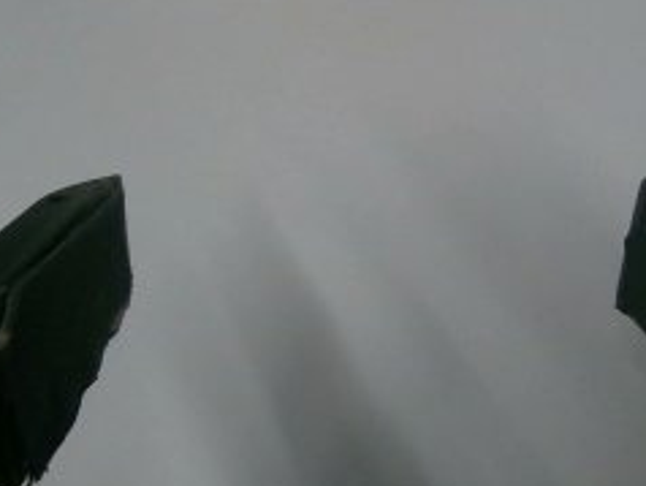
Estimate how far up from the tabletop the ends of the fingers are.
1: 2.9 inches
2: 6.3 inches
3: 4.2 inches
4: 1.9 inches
4
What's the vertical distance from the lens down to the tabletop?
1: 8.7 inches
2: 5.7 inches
2
